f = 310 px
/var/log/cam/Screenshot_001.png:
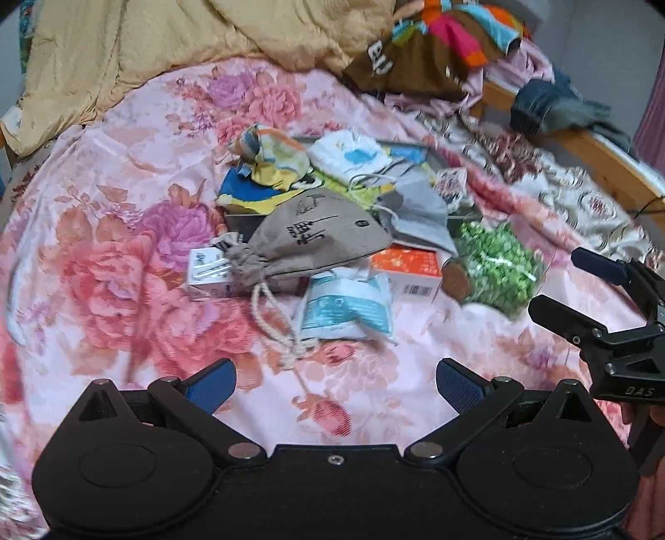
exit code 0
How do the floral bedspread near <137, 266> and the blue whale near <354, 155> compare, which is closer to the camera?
I'd say the floral bedspread.

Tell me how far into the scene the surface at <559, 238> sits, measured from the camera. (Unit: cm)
About 38.6 centimeters.

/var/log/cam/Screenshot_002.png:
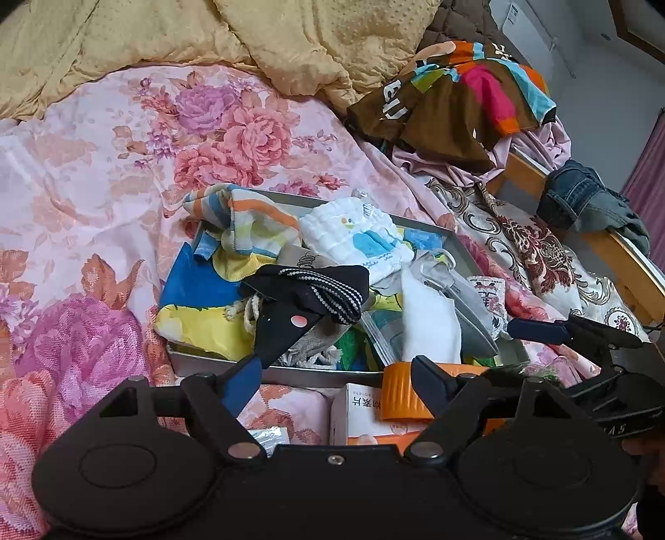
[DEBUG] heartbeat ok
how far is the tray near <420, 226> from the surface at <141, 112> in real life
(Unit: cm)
Looks like 48.9 centimeters.

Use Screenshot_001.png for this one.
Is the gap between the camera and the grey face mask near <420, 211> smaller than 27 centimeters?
No

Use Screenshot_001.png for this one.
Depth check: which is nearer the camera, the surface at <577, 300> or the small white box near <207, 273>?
The nearer one is the small white box near <207, 273>.

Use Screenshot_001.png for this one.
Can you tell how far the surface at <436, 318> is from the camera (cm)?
The depth is 32.4 centimeters.

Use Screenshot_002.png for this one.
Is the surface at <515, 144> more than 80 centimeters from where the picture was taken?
No

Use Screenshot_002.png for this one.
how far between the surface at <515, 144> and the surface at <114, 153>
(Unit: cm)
roughly 76.8 centimeters

